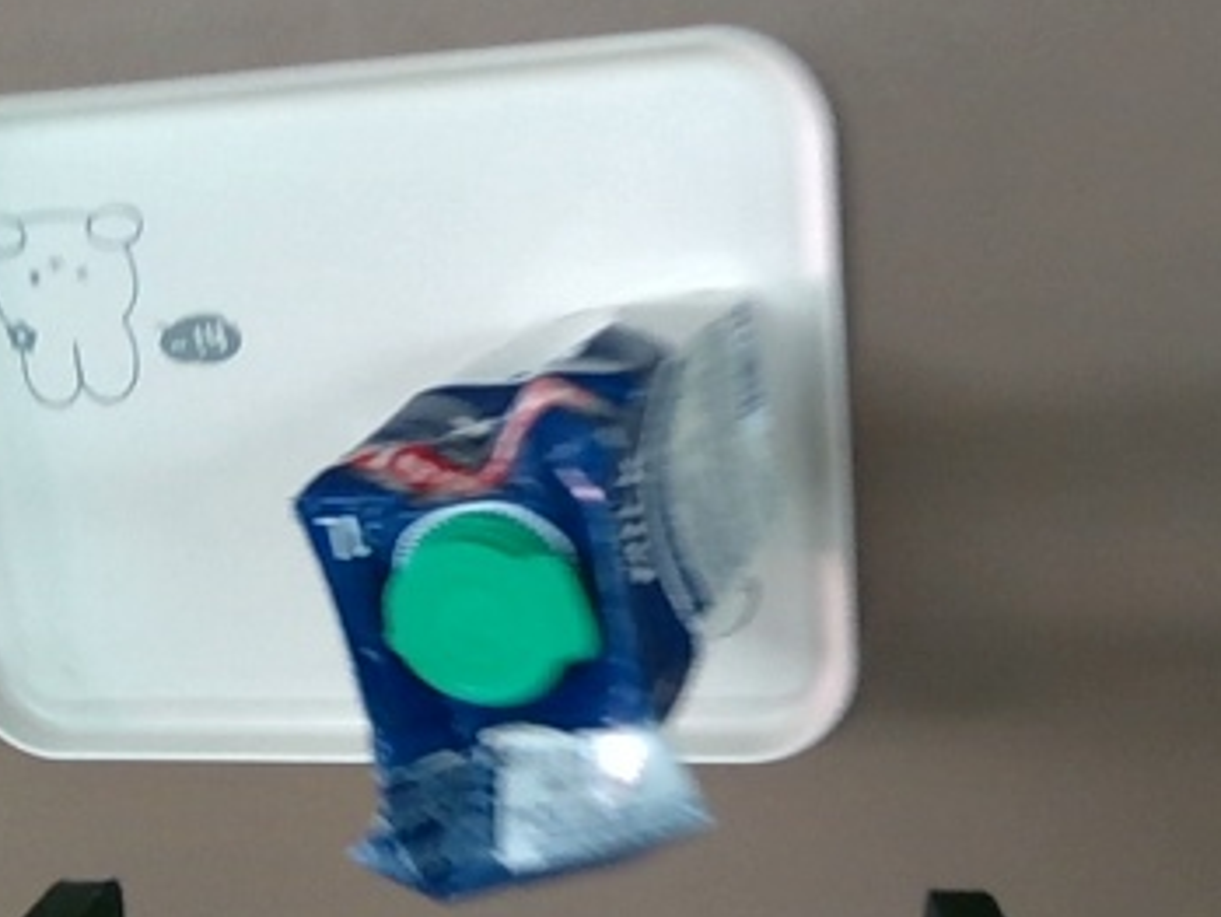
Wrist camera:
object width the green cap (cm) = 3.7
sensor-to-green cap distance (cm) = 25.8
